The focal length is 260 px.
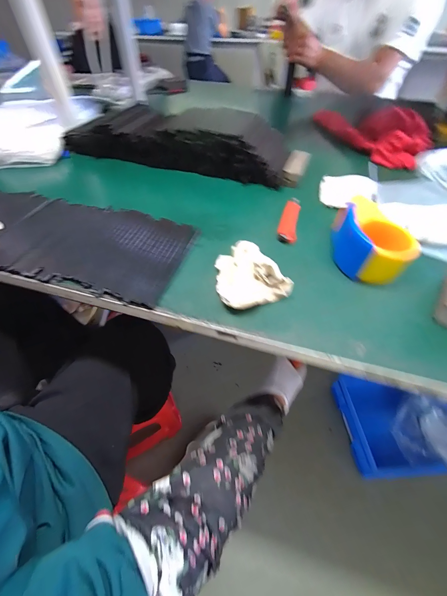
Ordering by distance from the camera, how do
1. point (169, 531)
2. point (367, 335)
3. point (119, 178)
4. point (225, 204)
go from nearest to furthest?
point (169, 531) < point (367, 335) < point (225, 204) < point (119, 178)

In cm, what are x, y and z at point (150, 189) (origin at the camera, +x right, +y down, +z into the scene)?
(-16.2, -23.9, 57.1)

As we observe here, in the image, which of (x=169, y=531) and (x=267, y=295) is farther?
(x=267, y=295)

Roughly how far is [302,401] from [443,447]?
44.2cm

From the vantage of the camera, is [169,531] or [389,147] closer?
[169,531]

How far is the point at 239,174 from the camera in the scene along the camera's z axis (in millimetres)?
533

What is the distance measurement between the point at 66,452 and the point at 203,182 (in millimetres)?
512

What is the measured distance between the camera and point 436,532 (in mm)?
1089

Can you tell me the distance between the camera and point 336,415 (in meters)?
0.975

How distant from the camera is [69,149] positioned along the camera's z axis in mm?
628

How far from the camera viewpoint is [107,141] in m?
0.586

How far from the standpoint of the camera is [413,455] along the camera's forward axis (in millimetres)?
845

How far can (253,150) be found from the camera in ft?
1.677

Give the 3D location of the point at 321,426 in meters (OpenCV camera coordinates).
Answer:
(0.372, 0.490, 0.982)

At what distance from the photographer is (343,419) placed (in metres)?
0.953

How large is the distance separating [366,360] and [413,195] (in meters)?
0.458

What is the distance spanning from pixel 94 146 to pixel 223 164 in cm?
32.8

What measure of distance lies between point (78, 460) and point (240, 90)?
1365 millimetres

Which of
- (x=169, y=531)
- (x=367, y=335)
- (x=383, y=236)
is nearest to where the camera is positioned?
(x=169, y=531)

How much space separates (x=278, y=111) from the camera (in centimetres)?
113.7

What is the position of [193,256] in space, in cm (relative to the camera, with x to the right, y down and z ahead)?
(-4.4, -6.1, 38.2)

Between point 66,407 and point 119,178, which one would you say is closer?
point 66,407

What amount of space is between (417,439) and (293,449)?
41.4 cm
